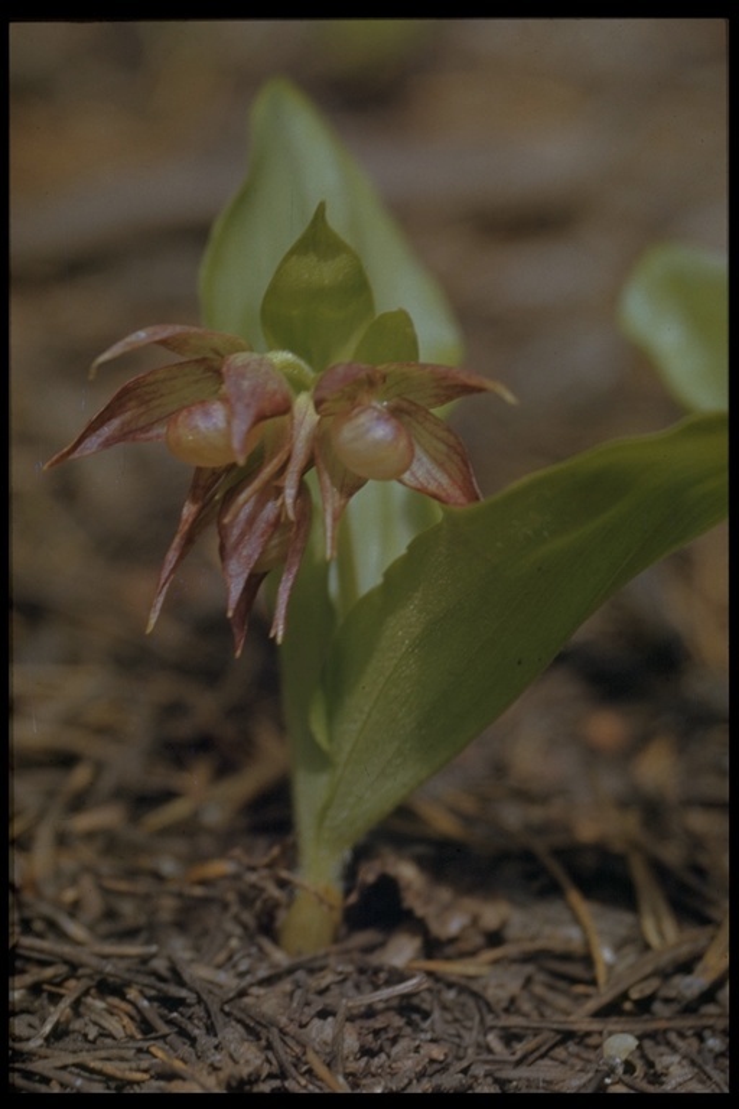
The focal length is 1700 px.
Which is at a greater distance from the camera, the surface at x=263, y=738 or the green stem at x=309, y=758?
surface at x=263, y=738
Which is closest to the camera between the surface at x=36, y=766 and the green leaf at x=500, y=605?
green leaf at x=500, y=605
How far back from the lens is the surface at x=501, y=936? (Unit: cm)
25.2
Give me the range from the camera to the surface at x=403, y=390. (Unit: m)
0.225
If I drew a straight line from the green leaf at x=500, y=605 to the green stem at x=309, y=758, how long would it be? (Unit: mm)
43
